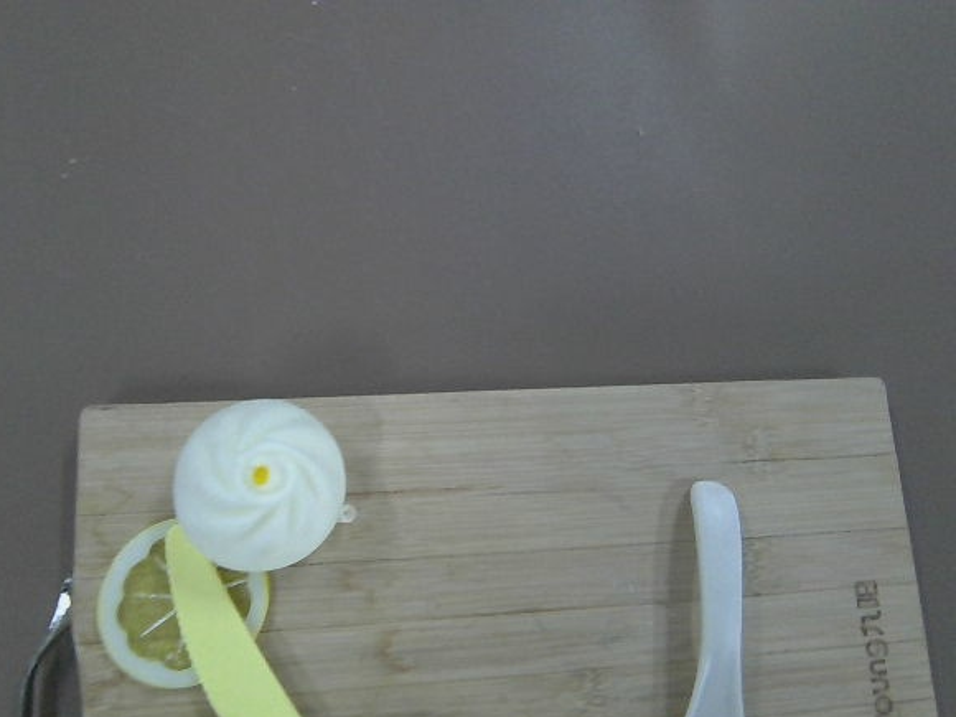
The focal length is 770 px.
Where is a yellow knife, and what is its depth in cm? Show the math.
Position in the image: (248, 696)
Edge pixels: (207, 692), (263, 658)
Apparent size = √((263 - 207)² + (692 - 658)²) = 66 px
True size ≈ 2.2 cm
Distance = focal length · true size / apparent size = 770 · 2.2 / 66 = 25.7 cm
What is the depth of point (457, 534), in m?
0.29
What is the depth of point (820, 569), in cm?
31.1
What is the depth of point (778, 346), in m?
0.34
